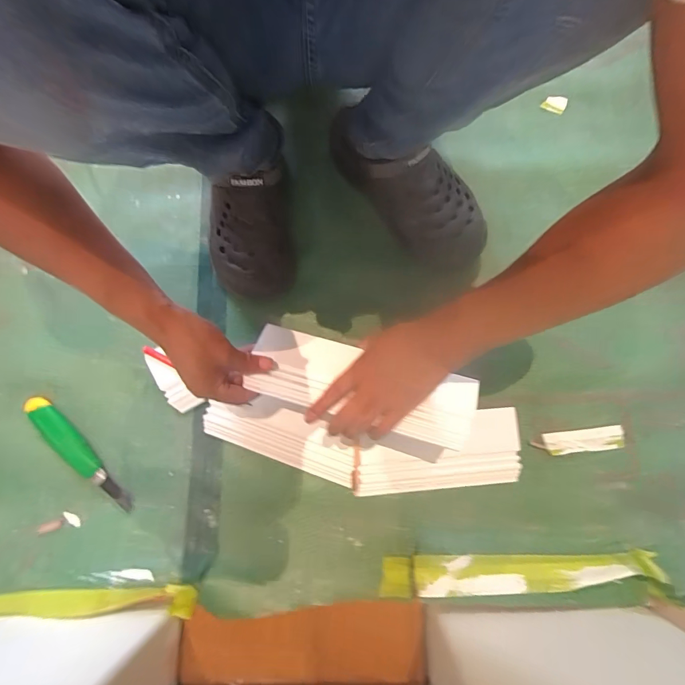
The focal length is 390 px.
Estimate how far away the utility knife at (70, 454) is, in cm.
53.3
